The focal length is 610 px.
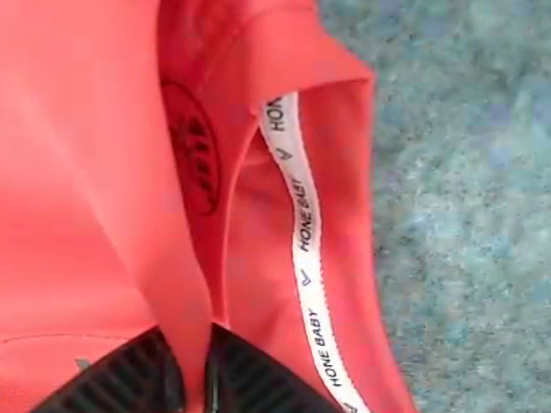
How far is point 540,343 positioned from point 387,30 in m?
0.11

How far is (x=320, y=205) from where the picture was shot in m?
0.15

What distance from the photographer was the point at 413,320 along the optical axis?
0.19m

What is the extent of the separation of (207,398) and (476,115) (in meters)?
0.09

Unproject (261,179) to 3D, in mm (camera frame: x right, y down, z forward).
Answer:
(-3, -7, 154)

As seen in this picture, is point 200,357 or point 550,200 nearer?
point 200,357

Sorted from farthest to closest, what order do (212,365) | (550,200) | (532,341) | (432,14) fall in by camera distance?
(532,341)
(550,200)
(432,14)
(212,365)

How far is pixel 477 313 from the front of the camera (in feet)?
0.62

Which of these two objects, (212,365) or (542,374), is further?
(542,374)

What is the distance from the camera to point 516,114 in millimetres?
157

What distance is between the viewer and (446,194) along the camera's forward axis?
0.17m

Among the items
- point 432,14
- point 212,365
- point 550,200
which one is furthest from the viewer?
point 550,200

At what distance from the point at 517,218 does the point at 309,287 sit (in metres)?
0.06

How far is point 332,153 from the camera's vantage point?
0.480ft

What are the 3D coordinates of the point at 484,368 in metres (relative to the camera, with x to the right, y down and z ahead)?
(0.067, 0.052, 0.199)

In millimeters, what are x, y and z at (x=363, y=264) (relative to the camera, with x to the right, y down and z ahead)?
(22, 15, 158)

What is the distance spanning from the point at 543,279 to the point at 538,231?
1.7cm

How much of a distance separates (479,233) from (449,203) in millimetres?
14

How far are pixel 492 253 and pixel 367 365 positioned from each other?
0.156 ft

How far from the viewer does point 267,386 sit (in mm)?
109

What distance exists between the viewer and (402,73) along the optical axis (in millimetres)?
152

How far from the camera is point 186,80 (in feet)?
0.45

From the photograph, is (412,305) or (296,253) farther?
(412,305)
